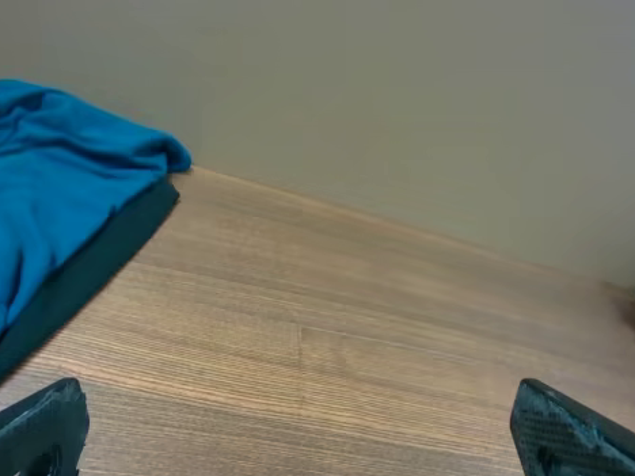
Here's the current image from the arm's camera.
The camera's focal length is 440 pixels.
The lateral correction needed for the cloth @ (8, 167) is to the left.
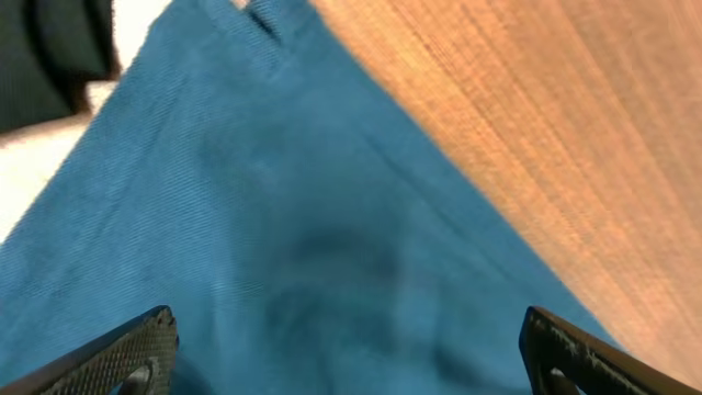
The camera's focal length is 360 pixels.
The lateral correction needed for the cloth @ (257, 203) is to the left.
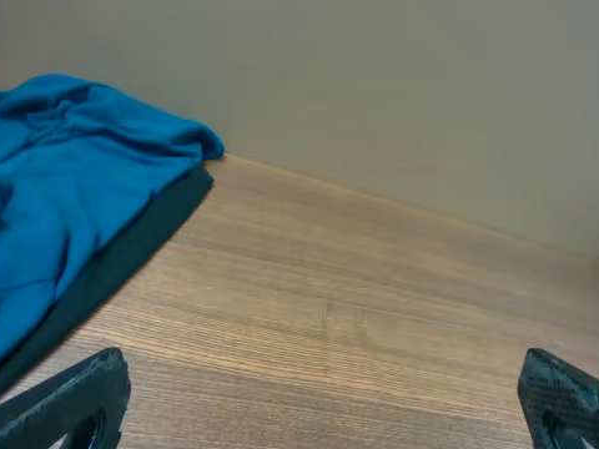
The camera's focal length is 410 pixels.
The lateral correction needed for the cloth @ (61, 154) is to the left.
